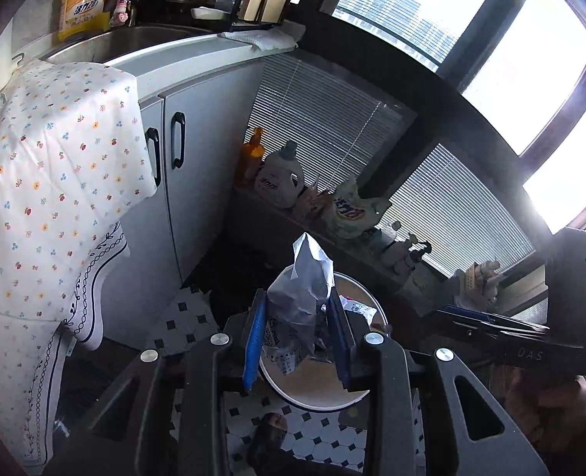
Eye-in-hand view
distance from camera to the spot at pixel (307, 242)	4.7 inches
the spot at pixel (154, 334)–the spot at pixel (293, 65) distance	43.4 inches
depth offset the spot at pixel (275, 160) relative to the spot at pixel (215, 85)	15.4 inches
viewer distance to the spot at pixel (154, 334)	31.7 inches
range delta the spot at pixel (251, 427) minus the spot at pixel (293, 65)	6.2 inches
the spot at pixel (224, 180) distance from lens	28.3 inches
